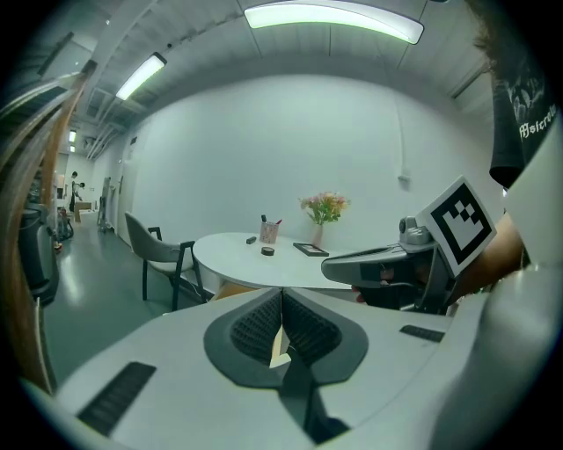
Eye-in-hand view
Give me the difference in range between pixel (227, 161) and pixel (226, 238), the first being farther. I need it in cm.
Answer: 41.2 centimetres
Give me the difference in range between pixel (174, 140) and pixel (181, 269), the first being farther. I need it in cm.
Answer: 36.5 centimetres
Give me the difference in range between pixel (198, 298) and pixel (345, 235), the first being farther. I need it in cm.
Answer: 29.0 centimetres
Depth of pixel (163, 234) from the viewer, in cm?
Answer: 125.5 centimetres
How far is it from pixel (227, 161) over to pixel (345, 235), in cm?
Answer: 109.9 centimetres
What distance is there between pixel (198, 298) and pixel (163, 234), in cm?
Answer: 84.1 centimetres
